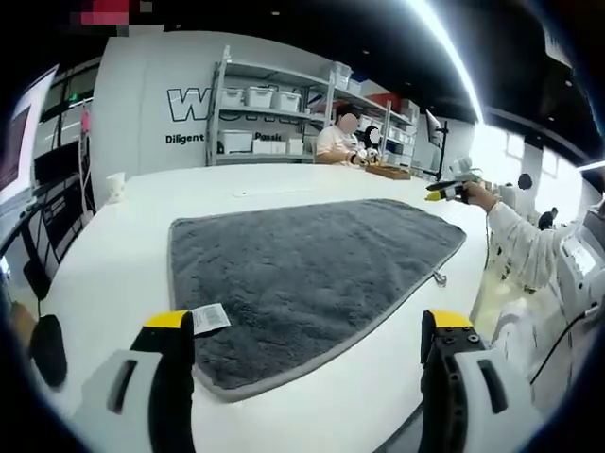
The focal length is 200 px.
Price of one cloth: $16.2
Input: Is the spot at 301,78 farther from the camera than the spot at 214,260, or is it the other way around?
Output: the spot at 301,78
Input: When you look at this photo, can you tell me which of the two, the spot at 450,124 or the spot at 215,142, is positioned farther away from the camera that took it?
Output: the spot at 450,124
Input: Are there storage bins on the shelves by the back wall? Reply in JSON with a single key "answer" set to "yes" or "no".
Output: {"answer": "yes"}
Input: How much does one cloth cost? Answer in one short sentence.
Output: One cloth costs $16.2.
Input: Work out which of the grey towel at 312,274 and the shelving rack at 274,113 is closer to the camera.
Output: the grey towel
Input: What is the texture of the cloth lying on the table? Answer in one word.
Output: Fuzzy
Input: Could you tell me how far apart the grey towel at 312,274 and the spot at 214,260 really are? No need to be exact. Spell it out.
Output: one hundred thirty-five millimetres
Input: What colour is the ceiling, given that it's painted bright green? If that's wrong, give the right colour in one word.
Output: Black
